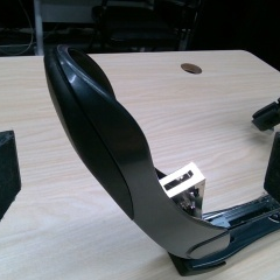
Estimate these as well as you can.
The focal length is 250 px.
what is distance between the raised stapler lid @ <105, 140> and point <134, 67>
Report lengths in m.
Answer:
The distance from the raised stapler lid @ <105, 140> to point <134, 67> is 0.487 metres.
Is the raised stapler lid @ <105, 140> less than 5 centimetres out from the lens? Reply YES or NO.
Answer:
NO
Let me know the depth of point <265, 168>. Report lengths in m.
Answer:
In this image, the depth of point <265, 168> is roughly 0.384 metres.
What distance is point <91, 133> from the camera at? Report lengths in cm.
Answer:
Measured from the camera, point <91, 133> is 7.6 centimetres away.
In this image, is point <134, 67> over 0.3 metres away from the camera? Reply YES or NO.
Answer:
YES
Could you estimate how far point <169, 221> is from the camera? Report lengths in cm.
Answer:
The distance between the lens and point <169, 221> is 13.9 centimetres.
